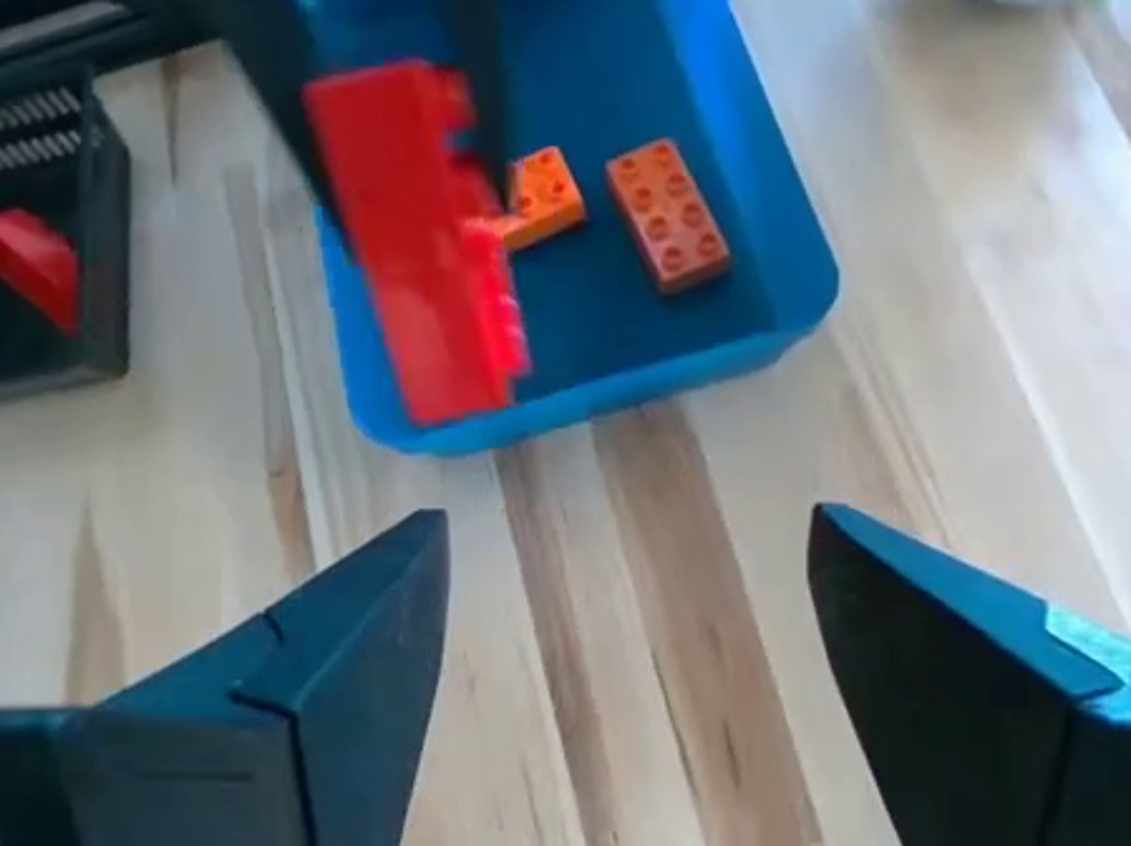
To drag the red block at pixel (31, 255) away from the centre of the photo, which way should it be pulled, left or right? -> left
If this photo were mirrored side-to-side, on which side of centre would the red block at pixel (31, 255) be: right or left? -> right
